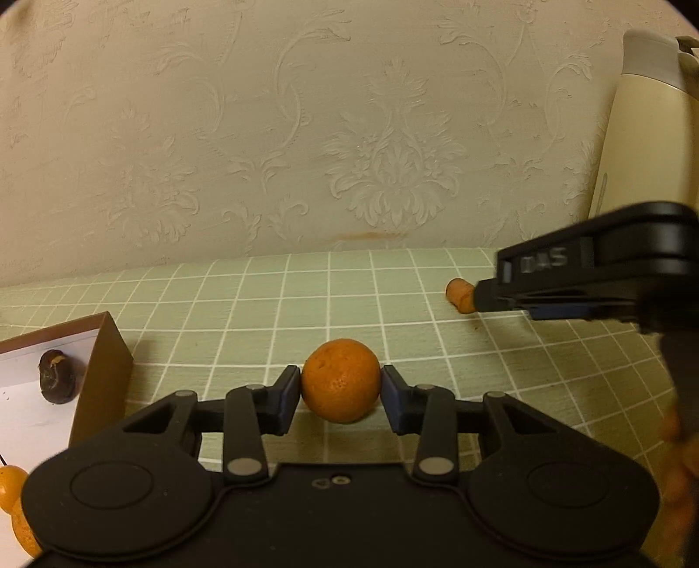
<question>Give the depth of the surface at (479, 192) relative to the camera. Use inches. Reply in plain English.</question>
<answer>The surface at (479, 192) appears at a camera distance of 12.0 inches.</answer>
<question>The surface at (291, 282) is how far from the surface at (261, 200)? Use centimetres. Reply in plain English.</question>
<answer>In the real scene, the surface at (261, 200) and the surface at (291, 282) are separated by 9.7 centimetres, point to point.</answer>
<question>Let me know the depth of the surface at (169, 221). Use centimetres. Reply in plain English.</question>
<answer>The camera sees the surface at (169, 221) at a depth of 30.7 centimetres.</answer>
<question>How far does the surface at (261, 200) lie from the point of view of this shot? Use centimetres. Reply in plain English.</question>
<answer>From where the picture was taken, the surface at (261, 200) is about 30.4 centimetres away.</answer>
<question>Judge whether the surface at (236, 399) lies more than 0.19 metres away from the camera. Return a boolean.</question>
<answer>false</answer>
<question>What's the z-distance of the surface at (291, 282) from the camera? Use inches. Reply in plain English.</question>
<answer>Seen from the camera, the surface at (291, 282) lies at a depth of 10.6 inches.</answer>
